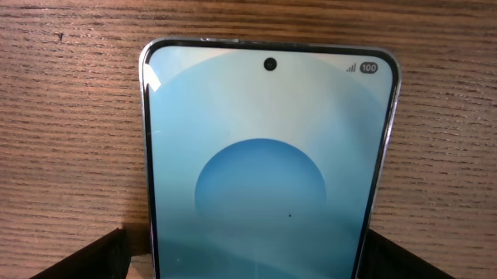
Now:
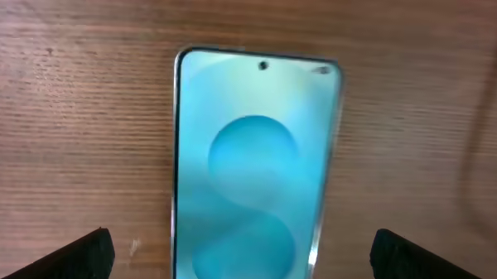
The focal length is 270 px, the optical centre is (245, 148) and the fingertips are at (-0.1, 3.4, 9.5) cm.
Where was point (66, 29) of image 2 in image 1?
[81, 5]
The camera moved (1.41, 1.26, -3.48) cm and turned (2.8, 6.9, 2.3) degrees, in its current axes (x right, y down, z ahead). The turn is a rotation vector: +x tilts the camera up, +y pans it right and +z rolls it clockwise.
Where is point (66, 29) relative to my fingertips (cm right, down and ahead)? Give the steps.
Match in image 1: (81, 5)
Lens distortion: small
With the camera's turn undone = (81, 5) rotated by (-2.8, -6.9, -2.3) degrees = (32, 18)
Parallax in x = 32 − 66 = -34 px
Pixels from centre = 32 − 245 = -213 px
Depth = (focal length × move right − pixels from centre × move ahead) / parallax = (270 × 1.41 − (-213) × (-3.48)) / (-34) = (380.7 − 741.24) / (-34) = -360.54 / (-34) = 10.6 cm
Right of the camera = (x − centre x) × depth / focal length = (66 − 245) × 10.6 / 270 = -7.0 cm
Down from the camera = (y − centre y) × depth / focal length = (29 − 148) × 10.6 / 270 = -4.7 cm
Offset = (right, down, depth) − fingertips = (-7.0, -4.7, 10.6) − (-0.1, 3.4, 9.5) = (-6.9, -8.1, 1.1) cm
If I closed now, would that point be between the fingertips? no
